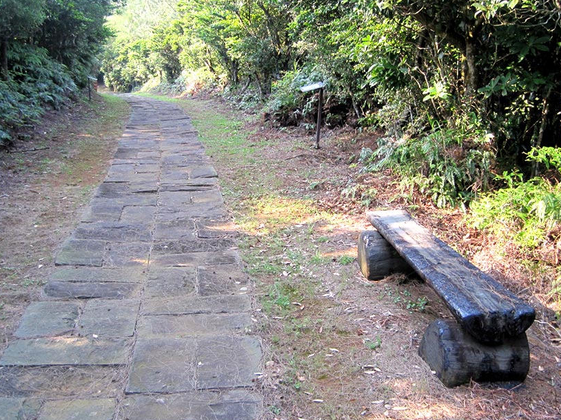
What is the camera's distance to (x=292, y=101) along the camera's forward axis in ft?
37.5

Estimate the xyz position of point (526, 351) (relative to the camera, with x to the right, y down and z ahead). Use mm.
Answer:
(1411, 811, 2889)

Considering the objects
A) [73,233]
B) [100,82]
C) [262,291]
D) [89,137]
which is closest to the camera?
[262,291]

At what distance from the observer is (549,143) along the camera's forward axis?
5.63m

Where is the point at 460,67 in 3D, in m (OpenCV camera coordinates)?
(2.22, -1.76, 6.21)

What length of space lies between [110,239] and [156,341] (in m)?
2.10

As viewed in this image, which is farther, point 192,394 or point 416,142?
point 416,142

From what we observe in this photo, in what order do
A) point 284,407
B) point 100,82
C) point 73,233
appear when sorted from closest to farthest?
point 284,407, point 73,233, point 100,82

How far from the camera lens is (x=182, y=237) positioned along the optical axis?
5348mm

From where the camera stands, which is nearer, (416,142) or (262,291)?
(262,291)

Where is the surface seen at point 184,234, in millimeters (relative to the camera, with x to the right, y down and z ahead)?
(-1020, 260, 5453)

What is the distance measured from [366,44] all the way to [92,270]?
14.4ft

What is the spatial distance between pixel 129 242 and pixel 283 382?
2.72 m

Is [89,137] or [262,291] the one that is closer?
[262,291]

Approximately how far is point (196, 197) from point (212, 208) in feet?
1.74

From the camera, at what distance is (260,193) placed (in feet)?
22.9

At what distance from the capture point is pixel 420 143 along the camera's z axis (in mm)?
6124

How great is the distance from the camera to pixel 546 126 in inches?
218

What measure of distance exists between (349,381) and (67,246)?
3248 mm

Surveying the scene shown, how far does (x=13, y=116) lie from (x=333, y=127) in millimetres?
6043

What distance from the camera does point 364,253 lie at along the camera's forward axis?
4402 millimetres

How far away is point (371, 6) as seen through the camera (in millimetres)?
5417

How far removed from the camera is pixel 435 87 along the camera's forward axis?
238 inches
